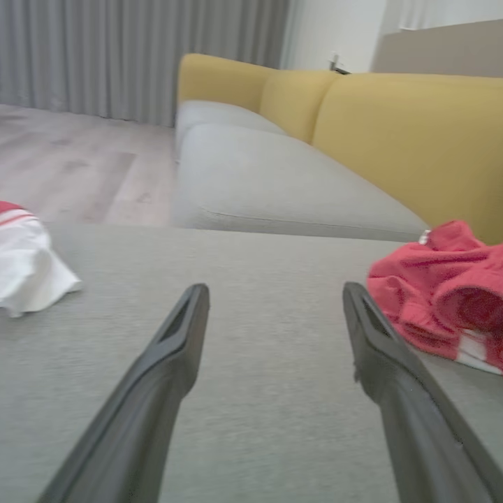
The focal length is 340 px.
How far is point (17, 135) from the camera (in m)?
2.086
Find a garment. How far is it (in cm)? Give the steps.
Position in the image: (483, 308)
Endpoints: (472, 366), (498, 243)
Span in pixels = sqrt((498 - 472)**2 + (366 - 243)**2) = 126 px
True span ~ 9.9 cm
Distance from the camera = focal length * true span / span in pixels = 340 * 9.9 / 126 = 26.7 cm
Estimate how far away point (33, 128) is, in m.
2.295
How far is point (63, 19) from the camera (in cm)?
275.4
